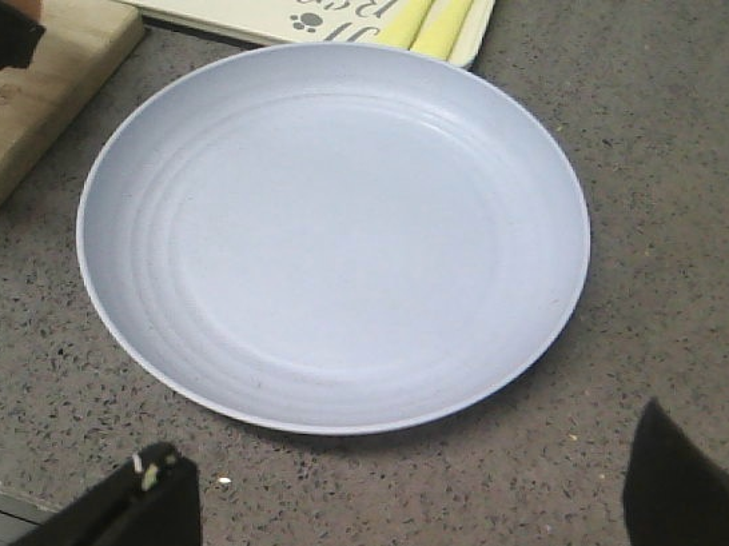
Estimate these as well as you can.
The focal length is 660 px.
<question>How far forward until the jaws are level with the plate seen at (333, 234)?</question>
<answer>21.5 centimeters</answer>
<question>How far forward until the jaws are level with the wooden cutting board seen at (23, 107)?</question>
<answer>25.2 centimeters</answer>
<question>Do you need to move left to be aligned with the wooden cutting board seen at (23, 107)?</question>
<answer>Yep</answer>
<question>What's the horizontal offset of the plate seen at (333, 234) from the tool tip in this view?</question>
<answer>Left: 3.5 centimeters</answer>
